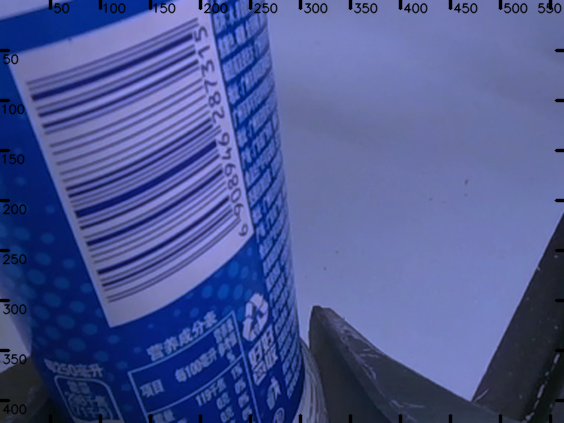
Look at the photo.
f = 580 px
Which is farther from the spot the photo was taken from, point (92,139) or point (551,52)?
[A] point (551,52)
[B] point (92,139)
A
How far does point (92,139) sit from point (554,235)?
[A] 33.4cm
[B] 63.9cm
A
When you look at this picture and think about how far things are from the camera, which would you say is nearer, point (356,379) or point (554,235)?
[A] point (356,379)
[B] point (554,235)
A
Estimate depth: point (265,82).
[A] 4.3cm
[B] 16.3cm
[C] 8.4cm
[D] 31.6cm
C
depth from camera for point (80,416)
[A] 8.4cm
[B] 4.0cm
A
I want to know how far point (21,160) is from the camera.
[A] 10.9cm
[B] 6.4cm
B
